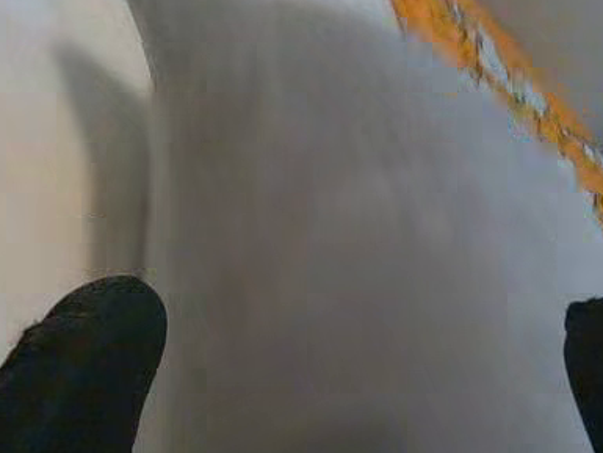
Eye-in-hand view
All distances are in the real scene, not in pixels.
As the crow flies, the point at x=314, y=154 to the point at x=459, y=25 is 80.3 centimetres.
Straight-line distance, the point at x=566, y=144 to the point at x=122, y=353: 103.8 centimetres.
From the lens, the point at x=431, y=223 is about 20.0 centimetres away.
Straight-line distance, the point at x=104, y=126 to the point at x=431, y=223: 16.6 centimetres.
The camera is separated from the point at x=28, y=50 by 29.2 centimetres.
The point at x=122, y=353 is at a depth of 8.3 centimetres.
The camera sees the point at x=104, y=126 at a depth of 29.4 centimetres.
